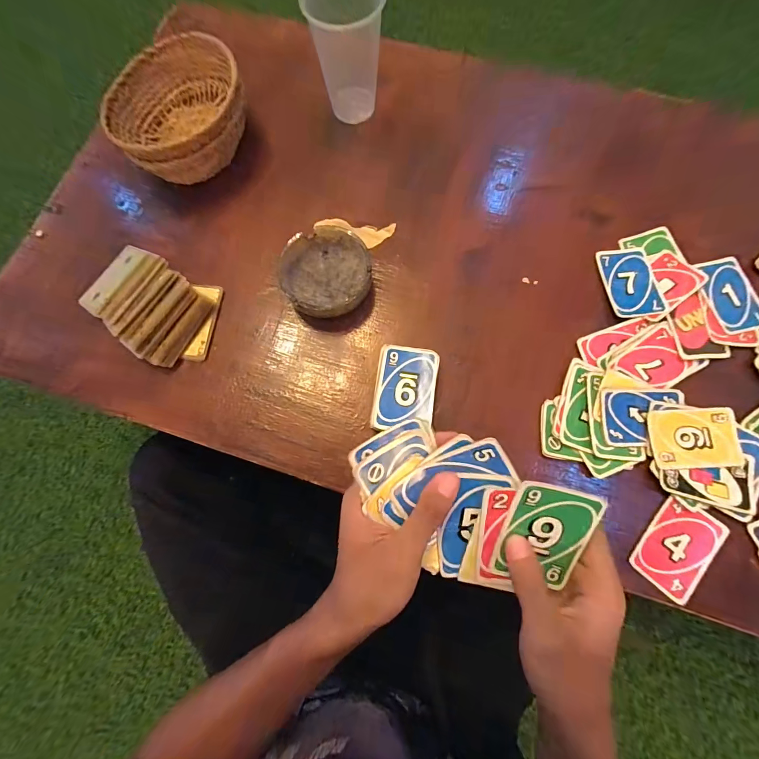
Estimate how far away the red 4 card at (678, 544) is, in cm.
31.7
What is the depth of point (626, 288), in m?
0.379
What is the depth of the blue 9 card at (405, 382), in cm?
34.4
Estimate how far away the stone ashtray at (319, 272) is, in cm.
38.3
